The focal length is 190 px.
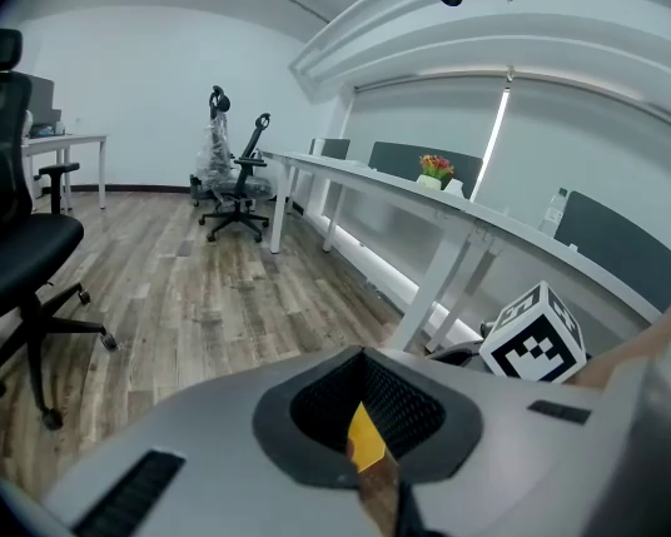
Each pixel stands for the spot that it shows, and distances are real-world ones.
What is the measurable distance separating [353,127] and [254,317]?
7.096 feet

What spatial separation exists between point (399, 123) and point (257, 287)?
1.715 meters

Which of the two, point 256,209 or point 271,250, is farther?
point 256,209

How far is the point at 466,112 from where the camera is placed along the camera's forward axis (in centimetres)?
84.4

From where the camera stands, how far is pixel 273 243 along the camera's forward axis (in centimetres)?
145.0

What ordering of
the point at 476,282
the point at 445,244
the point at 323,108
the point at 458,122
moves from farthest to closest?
the point at 323,108
the point at 458,122
the point at 476,282
the point at 445,244

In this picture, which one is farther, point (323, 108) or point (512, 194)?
point (323, 108)

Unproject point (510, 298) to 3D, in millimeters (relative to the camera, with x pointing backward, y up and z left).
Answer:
(-812, -190, -985)

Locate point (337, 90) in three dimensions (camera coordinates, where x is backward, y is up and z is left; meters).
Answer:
(-1.726, 2.110, 0.041)

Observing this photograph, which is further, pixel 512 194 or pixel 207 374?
pixel 512 194

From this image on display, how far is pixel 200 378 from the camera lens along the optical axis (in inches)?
22.60

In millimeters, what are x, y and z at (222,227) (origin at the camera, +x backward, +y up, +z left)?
(-1444, 327, 937)

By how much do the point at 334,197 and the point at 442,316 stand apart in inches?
70.01

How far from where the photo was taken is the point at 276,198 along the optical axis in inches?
112.57

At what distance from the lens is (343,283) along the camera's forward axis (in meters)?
1.359

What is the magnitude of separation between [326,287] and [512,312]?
3.818ft

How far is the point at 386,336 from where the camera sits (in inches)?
38.84

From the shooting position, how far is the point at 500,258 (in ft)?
2.788

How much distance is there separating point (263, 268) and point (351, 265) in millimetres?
717

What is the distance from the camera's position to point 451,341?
3.049 ft

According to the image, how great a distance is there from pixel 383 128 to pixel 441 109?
601 mm

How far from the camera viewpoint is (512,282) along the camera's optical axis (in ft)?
2.615

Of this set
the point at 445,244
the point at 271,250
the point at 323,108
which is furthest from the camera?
the point at 323,108
